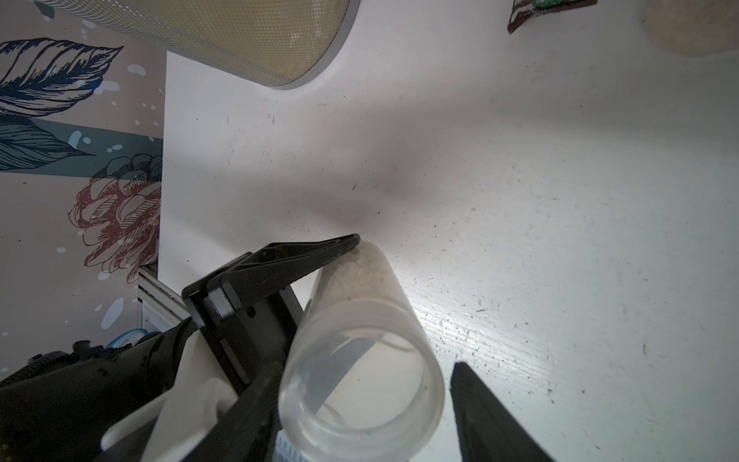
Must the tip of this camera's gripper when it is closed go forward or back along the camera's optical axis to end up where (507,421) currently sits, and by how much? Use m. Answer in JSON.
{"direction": "back", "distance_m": 0.028}

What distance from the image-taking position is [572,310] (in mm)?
229

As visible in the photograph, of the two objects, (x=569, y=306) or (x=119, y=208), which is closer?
(x=569, y=306)

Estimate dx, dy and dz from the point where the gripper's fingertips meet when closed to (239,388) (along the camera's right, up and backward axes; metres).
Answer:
(-0.079, -0.041, -0.063)

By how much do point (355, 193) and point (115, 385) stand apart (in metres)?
0.247

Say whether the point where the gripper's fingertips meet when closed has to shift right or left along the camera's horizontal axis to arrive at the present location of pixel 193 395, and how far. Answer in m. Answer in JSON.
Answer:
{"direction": "left", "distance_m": 0.068}

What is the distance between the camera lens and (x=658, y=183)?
0.648ft

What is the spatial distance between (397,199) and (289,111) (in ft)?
0.631

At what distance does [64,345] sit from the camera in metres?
0.514

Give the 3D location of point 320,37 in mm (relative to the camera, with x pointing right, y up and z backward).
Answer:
(-51, 194, -282)

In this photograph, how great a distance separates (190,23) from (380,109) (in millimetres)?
181

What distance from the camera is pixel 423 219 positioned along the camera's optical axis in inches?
11.13

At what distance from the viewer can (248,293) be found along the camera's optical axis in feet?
0.489

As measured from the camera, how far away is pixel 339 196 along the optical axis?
1.080 feet

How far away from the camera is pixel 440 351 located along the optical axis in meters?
0.287

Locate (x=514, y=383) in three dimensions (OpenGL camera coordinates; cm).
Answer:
(14.6, -14.3, -25.6)

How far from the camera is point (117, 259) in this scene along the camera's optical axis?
21.72 inches

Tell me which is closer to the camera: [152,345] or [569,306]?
[152,345]

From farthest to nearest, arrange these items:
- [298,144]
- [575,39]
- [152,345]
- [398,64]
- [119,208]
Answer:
[119,208], [298,144], [398,64], [575,39], [152,345]

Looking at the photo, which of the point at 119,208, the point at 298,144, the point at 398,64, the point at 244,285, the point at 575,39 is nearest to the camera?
the point at 244,285

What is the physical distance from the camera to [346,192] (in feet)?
1.063

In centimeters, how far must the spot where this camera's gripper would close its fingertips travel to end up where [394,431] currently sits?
2.0

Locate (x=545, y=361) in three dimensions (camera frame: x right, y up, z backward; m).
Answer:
(0.167, -0.116, -0.242)

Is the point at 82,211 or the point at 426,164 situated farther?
the point at 82,211

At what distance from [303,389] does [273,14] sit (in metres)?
0.286

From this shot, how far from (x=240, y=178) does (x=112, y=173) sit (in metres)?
0.315

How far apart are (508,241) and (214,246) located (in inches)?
17.94
